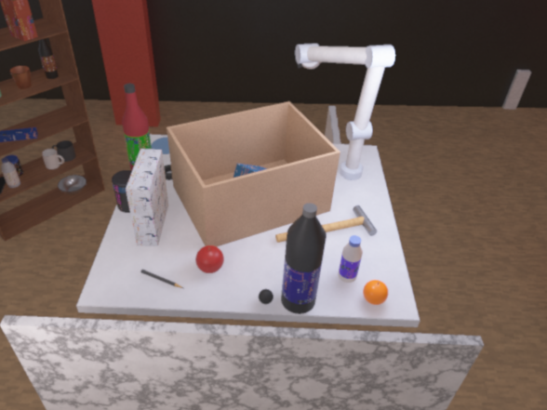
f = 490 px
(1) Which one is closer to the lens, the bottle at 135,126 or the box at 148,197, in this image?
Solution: the box
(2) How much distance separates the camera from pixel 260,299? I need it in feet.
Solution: ~3.9 feet
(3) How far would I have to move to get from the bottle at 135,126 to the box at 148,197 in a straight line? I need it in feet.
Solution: ~1.1 feet
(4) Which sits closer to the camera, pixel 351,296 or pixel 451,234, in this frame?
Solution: pixel 351,296
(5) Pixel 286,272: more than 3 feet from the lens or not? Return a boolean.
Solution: true
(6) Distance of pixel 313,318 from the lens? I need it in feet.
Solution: ~3.9 feet
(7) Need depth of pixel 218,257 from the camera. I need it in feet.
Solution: ~4.1 feet
